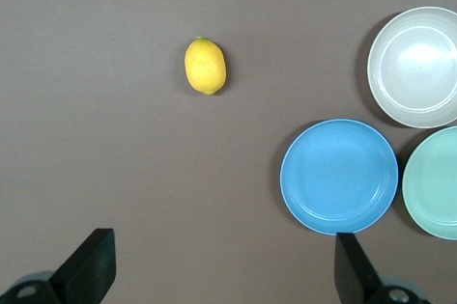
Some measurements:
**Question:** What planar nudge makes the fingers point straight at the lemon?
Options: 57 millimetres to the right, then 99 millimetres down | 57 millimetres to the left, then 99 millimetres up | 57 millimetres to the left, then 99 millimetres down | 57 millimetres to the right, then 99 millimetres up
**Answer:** 57 millimetres to the left, then 99 millimetres up

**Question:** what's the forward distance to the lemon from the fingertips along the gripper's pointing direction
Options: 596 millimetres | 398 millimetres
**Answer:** 398 millimetres

